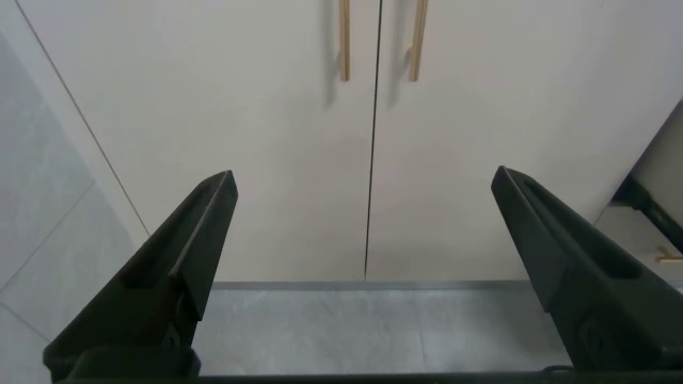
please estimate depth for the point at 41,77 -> Looks like 422 mm.
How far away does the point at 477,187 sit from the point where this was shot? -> The point at 477,187 sits about 542 mm away.
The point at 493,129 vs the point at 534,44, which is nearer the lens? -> The point at 534,44 is nearer the lens.
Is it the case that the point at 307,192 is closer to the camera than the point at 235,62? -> no
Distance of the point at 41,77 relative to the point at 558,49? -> It's about 637 mm.
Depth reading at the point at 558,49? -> That's 396 mm.
